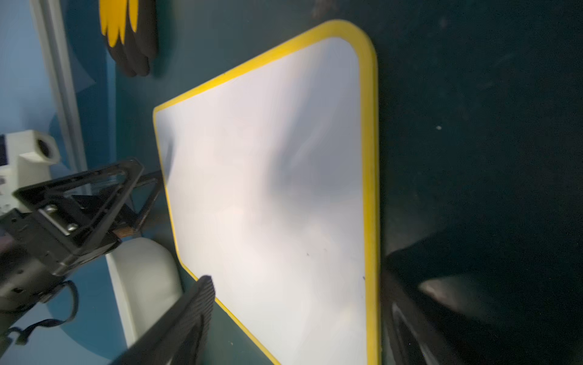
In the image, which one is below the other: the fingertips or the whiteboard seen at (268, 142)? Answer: The fingertips.
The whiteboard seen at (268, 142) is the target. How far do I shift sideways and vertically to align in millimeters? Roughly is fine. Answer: Left 15 mm, then up 47 mm.
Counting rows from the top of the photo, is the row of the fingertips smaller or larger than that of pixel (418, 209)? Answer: Larger.
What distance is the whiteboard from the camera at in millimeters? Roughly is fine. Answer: 128 mm.
